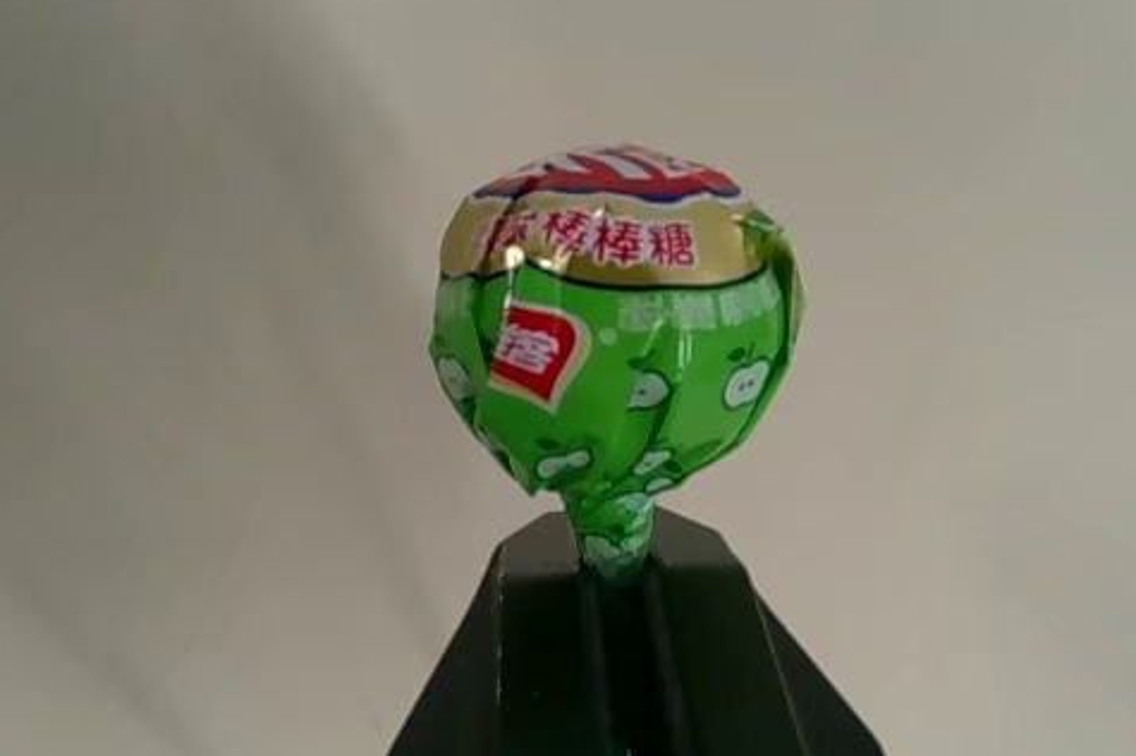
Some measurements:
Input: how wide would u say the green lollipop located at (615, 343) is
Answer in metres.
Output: The green lollipop located at (615, 343): about 0.029 metres.
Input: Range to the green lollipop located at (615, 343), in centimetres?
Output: It's roughly 6.9 centimetres from the lens.
